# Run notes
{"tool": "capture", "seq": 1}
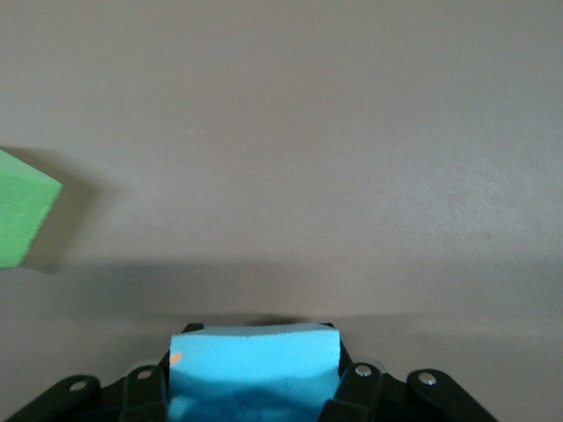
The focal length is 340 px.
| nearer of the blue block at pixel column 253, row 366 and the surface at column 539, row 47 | blue block at pixel column 253, row 366 |
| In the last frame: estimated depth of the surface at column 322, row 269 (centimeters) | 19.7 |
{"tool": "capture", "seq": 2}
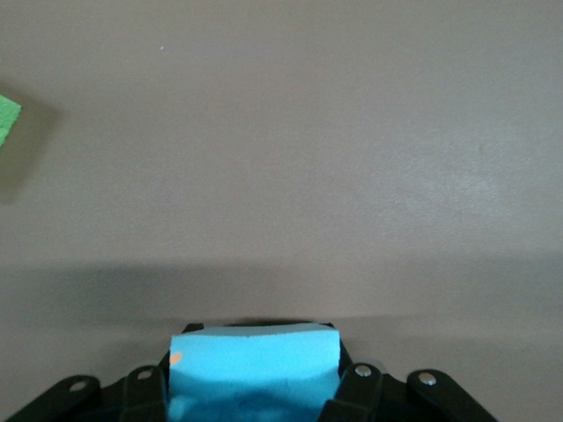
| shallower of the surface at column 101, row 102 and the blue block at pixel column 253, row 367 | blue block at pixel column 253, row 367 |
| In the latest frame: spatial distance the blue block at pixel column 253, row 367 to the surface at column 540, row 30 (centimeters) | 22.3 |
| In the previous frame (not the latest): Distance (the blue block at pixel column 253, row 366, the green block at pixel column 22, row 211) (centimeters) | 17.1 |
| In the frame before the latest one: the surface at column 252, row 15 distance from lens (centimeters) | 21.1 |
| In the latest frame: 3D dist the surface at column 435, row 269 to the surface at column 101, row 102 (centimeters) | 20.7 |
